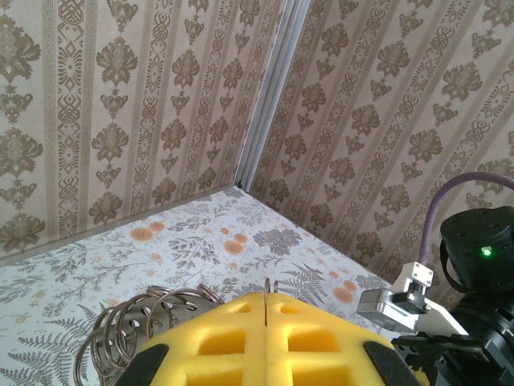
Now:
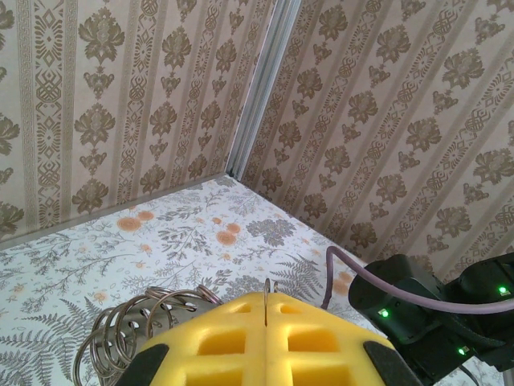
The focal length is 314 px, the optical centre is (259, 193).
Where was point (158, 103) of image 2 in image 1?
[169, 120]
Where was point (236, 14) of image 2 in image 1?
[242, 35]
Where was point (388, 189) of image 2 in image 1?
[392, 199]
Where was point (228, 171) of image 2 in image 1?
[237, 183]
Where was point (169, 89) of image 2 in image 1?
[178, 107]
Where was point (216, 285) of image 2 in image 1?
[223, 293]
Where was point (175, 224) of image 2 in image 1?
[185, 234]
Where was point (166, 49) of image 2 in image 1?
[176, 70]
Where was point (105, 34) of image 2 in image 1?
[120, 60]
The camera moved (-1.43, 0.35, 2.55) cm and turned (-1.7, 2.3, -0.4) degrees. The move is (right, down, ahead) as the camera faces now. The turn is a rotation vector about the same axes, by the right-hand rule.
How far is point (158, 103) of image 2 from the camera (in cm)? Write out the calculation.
Match in image 1: (169, 120)
Lens distortion: small
Without the rotation = (169, 120) rotated by (1.7, -2.3, 0.4) degrees = (155, 108)
Parallax in y = 108 - 103 = 5 px, too small to triangulate
Depth: about 58.3 cm
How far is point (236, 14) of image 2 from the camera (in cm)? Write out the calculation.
Match in image 1: (242, 35)
Lens distortion: small
Without the rotation = (242, 35) rotated by (1.7, -2.3, 0.4) degrees = (230, 22)
Parallax in y = 22 - 14 = 8 px, too small to triangulate
Depth: about 62.9 cm
